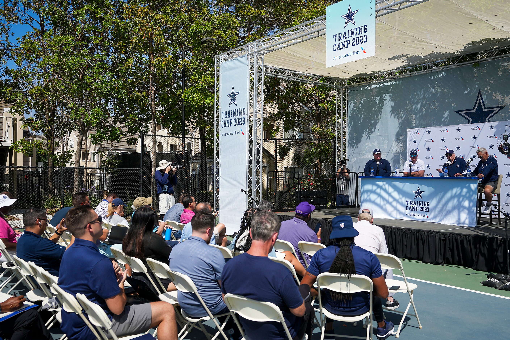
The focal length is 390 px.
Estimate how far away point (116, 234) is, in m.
5.043
